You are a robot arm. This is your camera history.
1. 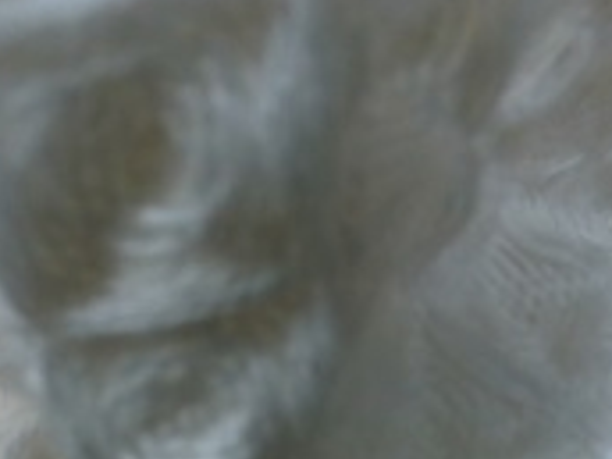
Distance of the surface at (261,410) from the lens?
Around 6.0 centimeters.
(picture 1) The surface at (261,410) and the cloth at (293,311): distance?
Around 0.8 centimeters.
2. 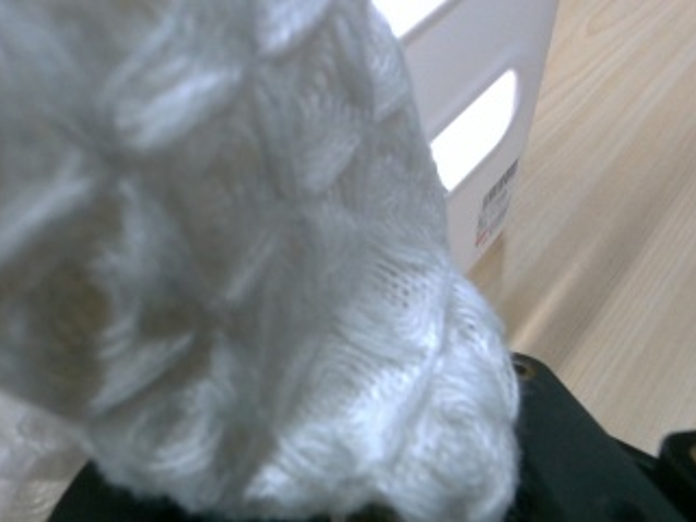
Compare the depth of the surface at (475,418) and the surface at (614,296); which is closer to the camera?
The surface at (475,418).
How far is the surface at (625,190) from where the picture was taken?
Around 23.8 centimeters.
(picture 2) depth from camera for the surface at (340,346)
Around 6.2 centimeters.
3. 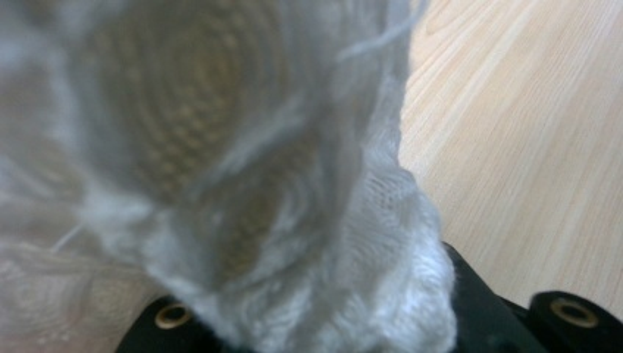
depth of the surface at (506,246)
Around 17.3 centimeters.
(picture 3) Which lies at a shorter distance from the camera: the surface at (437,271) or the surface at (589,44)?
The surface at (437,271).
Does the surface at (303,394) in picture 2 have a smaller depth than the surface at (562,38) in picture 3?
Yep.
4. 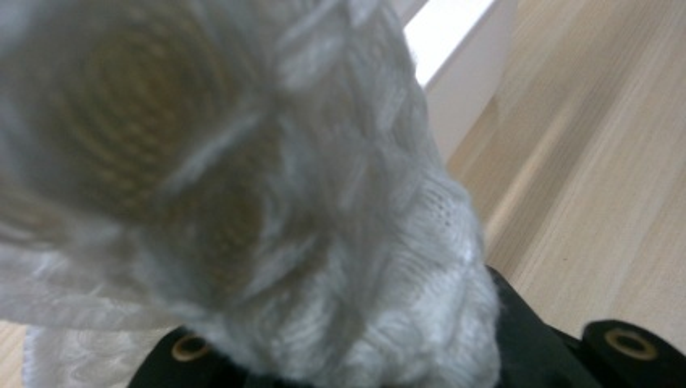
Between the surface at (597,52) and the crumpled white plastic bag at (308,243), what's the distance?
Around 23.4 centimeters.
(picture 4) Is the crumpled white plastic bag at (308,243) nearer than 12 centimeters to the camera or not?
Yep.
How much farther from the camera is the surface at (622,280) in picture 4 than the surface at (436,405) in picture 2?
8.6 centimeters.
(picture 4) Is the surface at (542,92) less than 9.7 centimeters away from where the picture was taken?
Nope.
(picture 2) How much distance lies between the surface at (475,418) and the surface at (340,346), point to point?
Around 2.0 centimeters.
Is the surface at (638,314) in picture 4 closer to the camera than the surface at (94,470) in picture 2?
Nope.
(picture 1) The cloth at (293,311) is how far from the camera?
Around 6.0 centimeters.
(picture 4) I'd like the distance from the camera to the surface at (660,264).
Around 14.6 centimeters.
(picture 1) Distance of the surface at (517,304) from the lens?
Around 6.1 centimeters.
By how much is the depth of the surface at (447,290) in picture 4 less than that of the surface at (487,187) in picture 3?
13.0 centimeters.
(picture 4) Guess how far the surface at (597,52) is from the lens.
Around 20.6 centimeters.
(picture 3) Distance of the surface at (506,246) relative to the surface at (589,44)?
Around 17.9 centimeters.
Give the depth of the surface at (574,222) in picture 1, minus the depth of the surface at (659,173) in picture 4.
-9.9 centimeters.
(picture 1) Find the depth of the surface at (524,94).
Around 6.0 centimeters.
